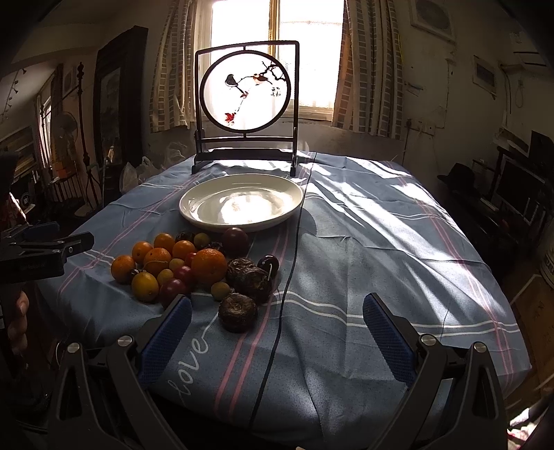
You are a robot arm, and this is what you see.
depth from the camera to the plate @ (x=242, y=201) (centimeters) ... 45.9
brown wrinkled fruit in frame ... Yes.
